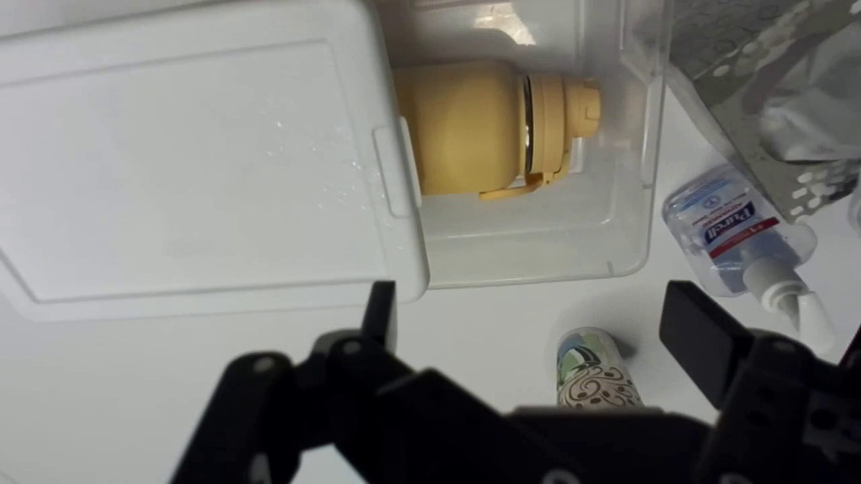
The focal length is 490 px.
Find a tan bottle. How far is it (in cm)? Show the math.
Location: (494, 118)
Opposite edges: (494, 61), (507, 196)
Apparent size = sqrt((507 - 494)**2 + (196 - 61)**2) = 136 px
Physical size ~ 9.1 cm
Distance from the camera = focal length * physical size / apparent size = 490 * 9.1 / 136 = 32.8 cm
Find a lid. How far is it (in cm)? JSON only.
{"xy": [210, 187], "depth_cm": 31.1}
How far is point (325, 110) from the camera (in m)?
0.276
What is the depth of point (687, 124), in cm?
36.2
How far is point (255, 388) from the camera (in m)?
0.100
